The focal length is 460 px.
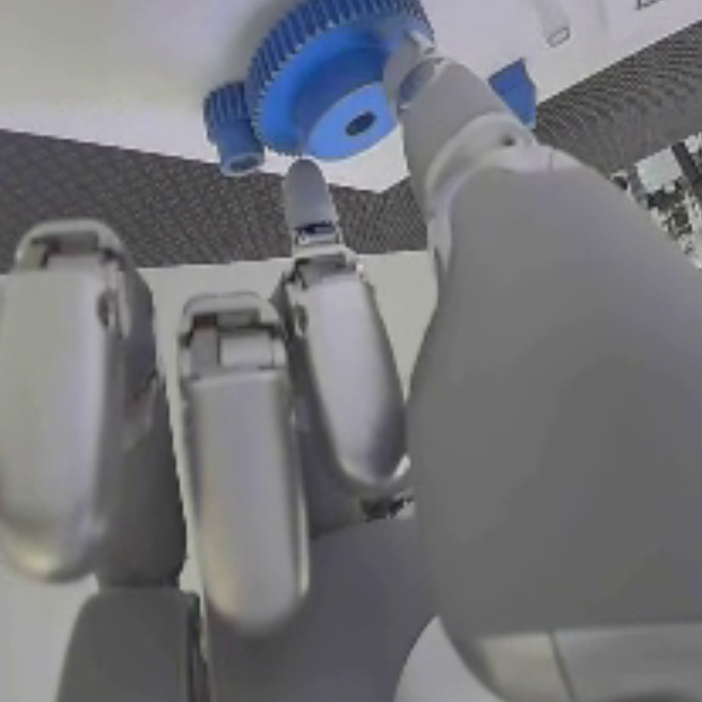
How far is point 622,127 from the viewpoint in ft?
1.132

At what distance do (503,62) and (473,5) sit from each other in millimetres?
52

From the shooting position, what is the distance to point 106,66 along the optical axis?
11.7 cm

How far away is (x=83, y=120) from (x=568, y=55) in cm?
21.5

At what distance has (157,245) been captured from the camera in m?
0.291

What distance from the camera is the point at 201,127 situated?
0.167 m

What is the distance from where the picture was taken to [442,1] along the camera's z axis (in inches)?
5.19

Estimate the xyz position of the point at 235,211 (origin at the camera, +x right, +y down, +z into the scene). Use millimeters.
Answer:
(-74, -67, 279)

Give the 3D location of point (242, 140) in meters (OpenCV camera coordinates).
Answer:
(-0.038, -0.056, 0.148)

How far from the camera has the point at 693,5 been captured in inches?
5.87

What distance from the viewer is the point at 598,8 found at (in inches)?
5.84

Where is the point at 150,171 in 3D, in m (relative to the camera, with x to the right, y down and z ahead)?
(-0.094, -0.062, 0.195)

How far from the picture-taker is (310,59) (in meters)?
0.119

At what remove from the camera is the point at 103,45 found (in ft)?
0.357
